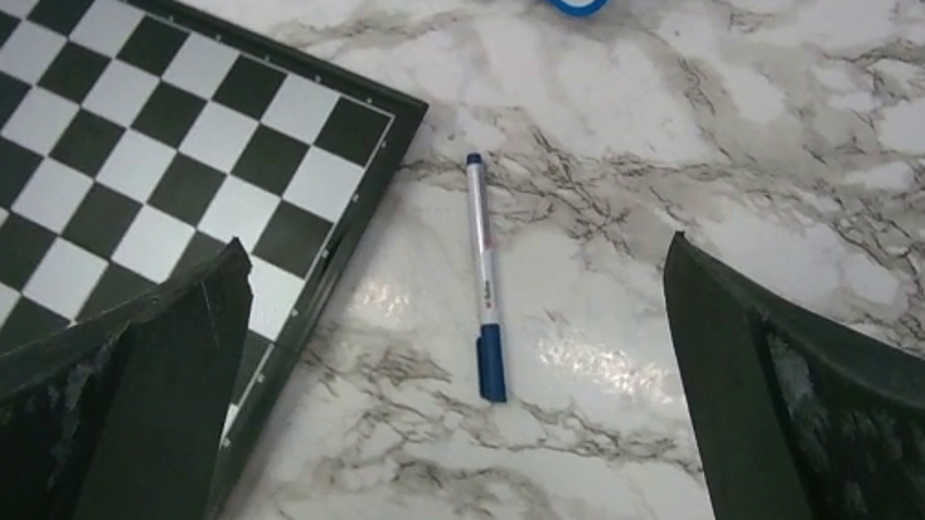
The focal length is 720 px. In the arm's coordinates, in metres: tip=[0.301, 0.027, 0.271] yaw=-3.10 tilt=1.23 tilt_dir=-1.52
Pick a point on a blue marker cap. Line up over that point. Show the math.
Blue marker cap: at (491, 375)
Where the gripper would land: (493, 370)
Gap right in the picture ~ -0.001 m
Gap up in the picture ~ -0.003 m
Picture right, in the arm's axes = (cos(yaw), sin(yaw)) = (cos(-3.10), sin(-3.10)) = (-0.999, -0.042)
Picture up, in the arm's axes = (-sin(yaw), cos(yaw)) = (0.042, -0.999)
Move = gap right * picture right + gap up * picture up = -0.001 * (-0.999, -0.042) + (-0.003) * (0.042, -0.999) = (0.001, 0.003) m
Goal = tip + move = (0.301, 0.027) + (0.001, 0.003) = (0.302, 0.030) m
Distance to move = sqrt(0.001**2 + 0.003**2) = 0.003 m
Lined up to begin with (within 0.02 m)? 0.003 < 0.02, so yes
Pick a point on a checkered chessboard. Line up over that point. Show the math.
Checkered chessboard: at (87, 140)
Where the gripper would land: (493, 370)
Gap right in the picture ~ -0.239 m
Gap up in the picture ~ 0.133 m
Picture right, in the arm's axes = (cos(yaw), sin(yaw)) = (cos(-3.10), sin(-3.10)) = (-0.999, -0.042)
Picture up, in the arm's axes = (-sin(yaw), cos(yaw)) = (0.042, -0.999)
Move = gap right * picture right + gap up * picture up = -0.239 * (-0.999, -0.042) + 0.133 * (0.042, -0.999) = (0.244, -0.123) m
Goal = tip + move = (0.301, 0.027) + (0.244, -0.123) = (0.545, -0.096) m
Distance to move = sqrt(0.244**2 + (-0.123)**2) = 0.273 m
Lined up to begin with (within 0.02 m)? 0.273 >= 0.02, so no
